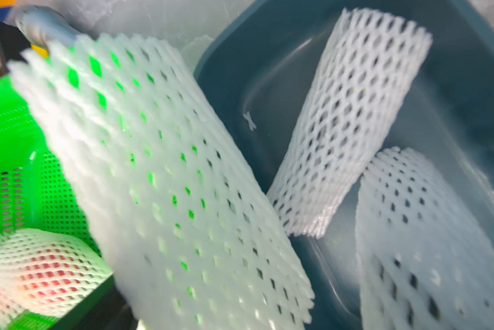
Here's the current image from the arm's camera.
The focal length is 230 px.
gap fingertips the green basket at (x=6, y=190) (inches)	16.6
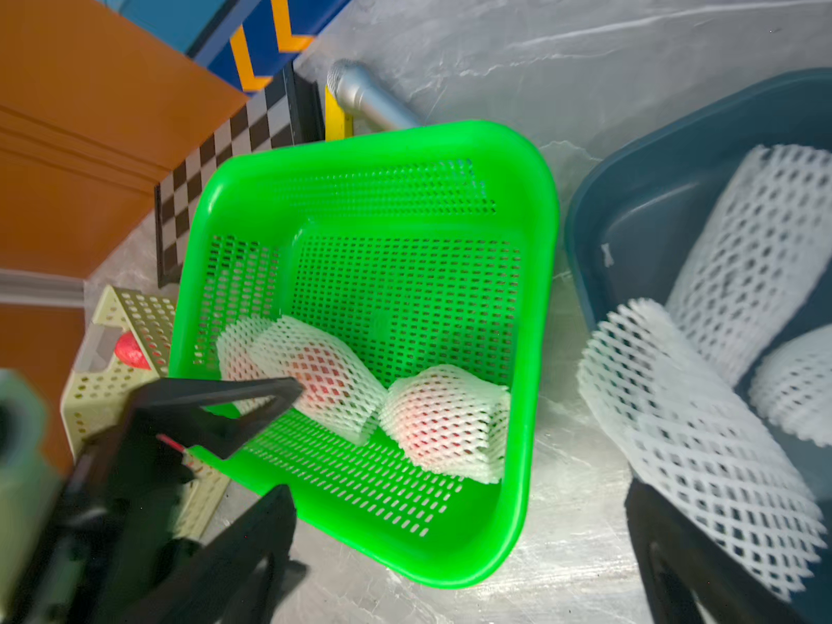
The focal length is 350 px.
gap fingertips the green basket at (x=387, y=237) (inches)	11.9
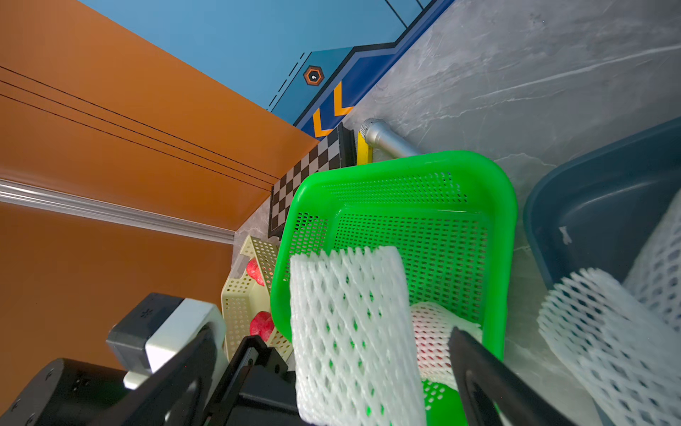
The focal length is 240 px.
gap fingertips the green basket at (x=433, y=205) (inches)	11.4
